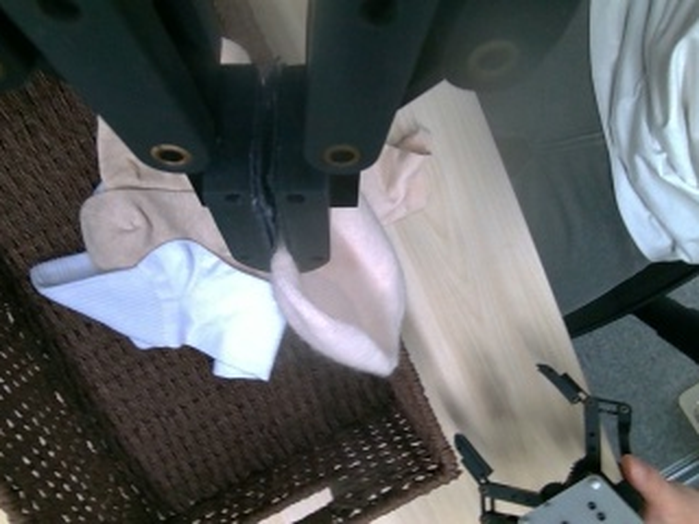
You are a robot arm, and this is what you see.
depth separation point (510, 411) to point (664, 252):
7.8 cm
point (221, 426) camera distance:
41.1 cm
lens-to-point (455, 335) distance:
43.5 cm
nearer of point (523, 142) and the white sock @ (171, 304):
the white sock @ (171, 304)
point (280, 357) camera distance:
40.6 cm
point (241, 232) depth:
9.2 cm
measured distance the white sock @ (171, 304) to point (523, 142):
39.1 cm
